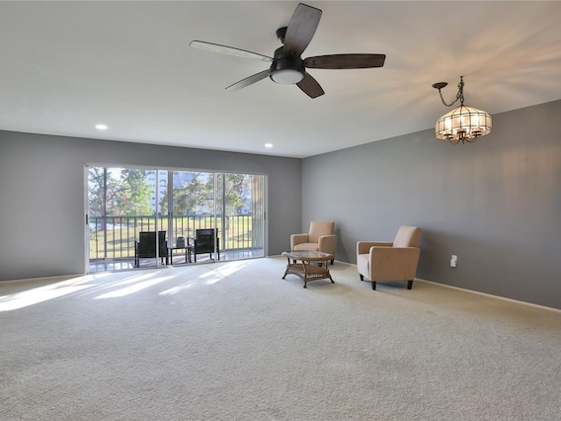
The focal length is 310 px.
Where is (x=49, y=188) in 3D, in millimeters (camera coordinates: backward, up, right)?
(-5257, 370, -3842)

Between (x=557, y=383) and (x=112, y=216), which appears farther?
(x=112, y=216)

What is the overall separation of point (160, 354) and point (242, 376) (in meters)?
0.78

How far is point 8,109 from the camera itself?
12.6 ft

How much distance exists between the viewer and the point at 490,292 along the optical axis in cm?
412

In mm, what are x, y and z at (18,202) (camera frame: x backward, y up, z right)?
(-5043, 134, -4185)

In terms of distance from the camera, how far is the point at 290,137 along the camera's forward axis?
17.8ft

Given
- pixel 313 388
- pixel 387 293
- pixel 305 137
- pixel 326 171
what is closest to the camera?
pixel 313 388

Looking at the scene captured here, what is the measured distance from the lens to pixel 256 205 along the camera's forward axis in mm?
7348

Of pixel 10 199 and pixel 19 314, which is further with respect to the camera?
pixel 10 199

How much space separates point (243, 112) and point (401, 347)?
123 inches

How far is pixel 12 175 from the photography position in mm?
4997

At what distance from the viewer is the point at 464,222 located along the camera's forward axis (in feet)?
14.5

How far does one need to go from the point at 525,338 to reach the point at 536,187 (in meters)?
1.88

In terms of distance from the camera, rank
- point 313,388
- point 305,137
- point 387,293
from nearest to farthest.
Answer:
1. point 313,388
2. point 387,293
3. point 305,137

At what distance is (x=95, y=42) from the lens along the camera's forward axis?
229 cm

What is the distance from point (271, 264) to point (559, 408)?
16.0ft

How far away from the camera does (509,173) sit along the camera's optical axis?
3920 millimetres

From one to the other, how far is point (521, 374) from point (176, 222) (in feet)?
19.1

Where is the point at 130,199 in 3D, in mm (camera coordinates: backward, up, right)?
(-6301, 227, -2997)

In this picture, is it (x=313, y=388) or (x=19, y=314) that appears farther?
(x=19, y=314)

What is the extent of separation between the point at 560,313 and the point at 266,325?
10.7 ft

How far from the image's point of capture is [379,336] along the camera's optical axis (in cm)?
283
